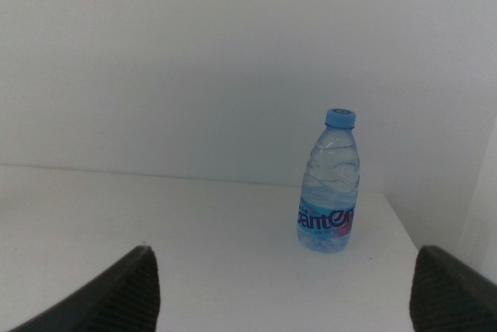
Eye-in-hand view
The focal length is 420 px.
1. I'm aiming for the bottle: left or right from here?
right
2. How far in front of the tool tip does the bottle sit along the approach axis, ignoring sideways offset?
~0.310 meters
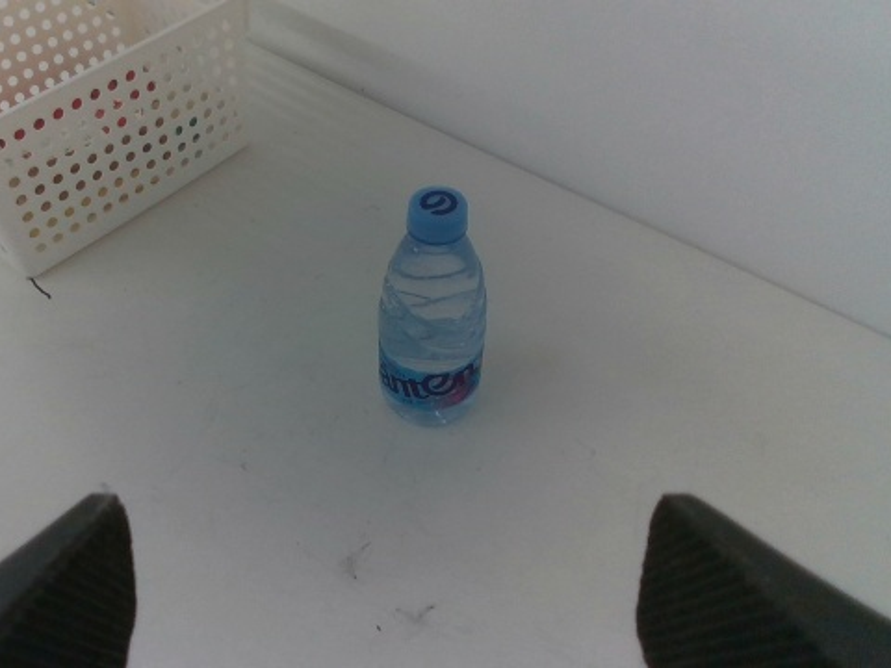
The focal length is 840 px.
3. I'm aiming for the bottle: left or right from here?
right
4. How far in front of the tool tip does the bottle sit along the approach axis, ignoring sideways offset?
~0.330 meters
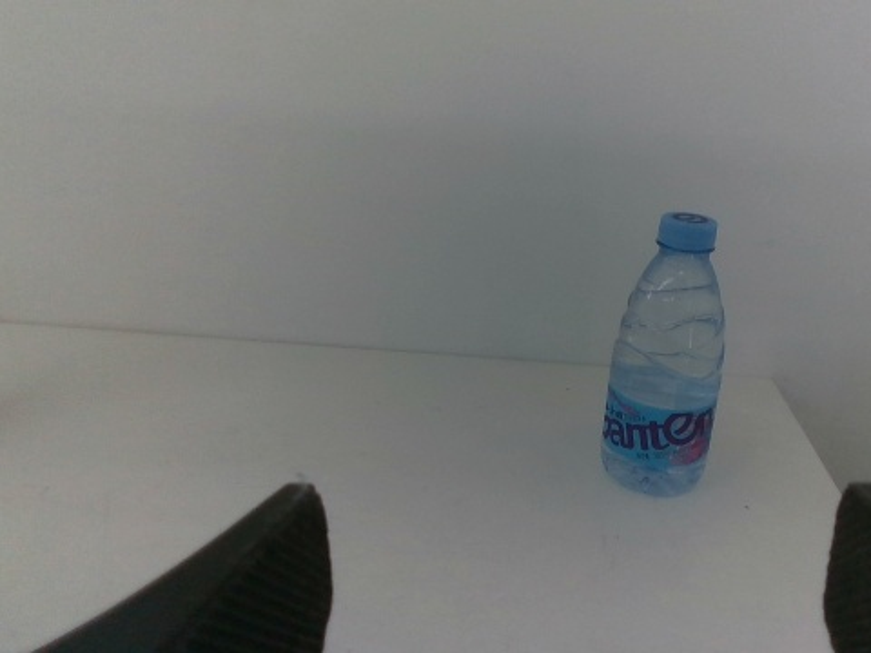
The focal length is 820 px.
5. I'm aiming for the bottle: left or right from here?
right
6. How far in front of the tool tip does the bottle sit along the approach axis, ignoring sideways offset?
~0.311 meters
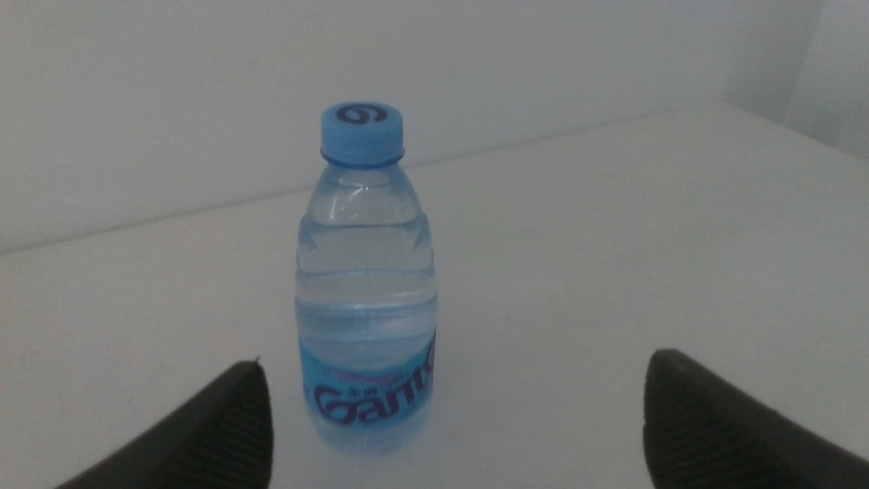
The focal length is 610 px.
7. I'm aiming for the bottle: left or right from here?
left
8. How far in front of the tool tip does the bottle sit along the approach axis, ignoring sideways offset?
~0.132 meters
